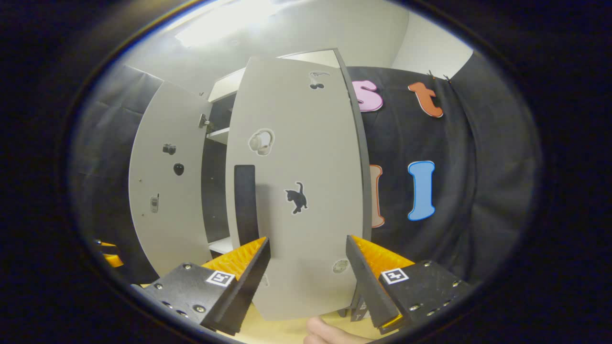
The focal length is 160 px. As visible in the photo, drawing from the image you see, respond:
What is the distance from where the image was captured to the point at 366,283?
0.242 ft

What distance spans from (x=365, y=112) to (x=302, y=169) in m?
0.57

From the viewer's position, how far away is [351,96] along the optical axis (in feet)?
1.05

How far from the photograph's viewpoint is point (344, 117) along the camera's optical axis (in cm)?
30.6

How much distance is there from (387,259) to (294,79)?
1.262ft

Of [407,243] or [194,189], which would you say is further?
[407,243]

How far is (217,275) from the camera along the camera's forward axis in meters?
0.06

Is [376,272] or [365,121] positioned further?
[365,121]

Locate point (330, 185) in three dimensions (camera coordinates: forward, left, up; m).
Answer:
(0.285, -0.045, -0.020)

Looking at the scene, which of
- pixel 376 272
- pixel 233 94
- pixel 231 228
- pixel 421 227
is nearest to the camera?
pixel 376 272

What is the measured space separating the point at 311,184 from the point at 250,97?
0.23 metres

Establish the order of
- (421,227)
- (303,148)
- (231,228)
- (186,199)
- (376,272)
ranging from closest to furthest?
1. (376,272)
2. (231,228)
3. (303,148)
4. (186,199)
5. (421,227)

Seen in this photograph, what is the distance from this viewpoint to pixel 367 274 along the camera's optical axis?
7.7 centimetres

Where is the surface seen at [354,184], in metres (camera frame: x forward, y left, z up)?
(0.298, -0.096, -0.020)

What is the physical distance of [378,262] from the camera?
0.09 meters

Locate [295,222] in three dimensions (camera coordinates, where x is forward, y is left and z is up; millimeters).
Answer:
(260, 20, -96)

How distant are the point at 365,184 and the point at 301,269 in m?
0.24

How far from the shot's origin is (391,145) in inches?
23.97

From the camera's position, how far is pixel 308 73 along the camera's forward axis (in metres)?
0.29

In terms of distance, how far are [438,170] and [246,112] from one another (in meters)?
0.82

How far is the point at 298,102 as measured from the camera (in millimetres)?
279

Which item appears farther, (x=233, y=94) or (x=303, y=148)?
(x=233, y=94)

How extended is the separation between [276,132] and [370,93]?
659 millimetres
